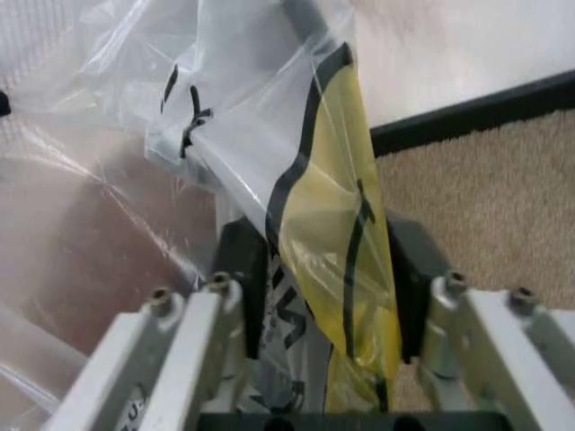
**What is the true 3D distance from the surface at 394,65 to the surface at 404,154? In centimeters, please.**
Straight line: 12.4 cm.

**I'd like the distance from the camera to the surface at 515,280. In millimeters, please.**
352 mm from the camera.

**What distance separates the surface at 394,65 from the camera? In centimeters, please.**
Close to 39.6 cm.

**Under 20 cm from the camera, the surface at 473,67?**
no

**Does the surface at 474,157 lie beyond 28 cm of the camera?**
yes

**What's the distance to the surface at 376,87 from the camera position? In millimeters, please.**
Roughly 422 mm.

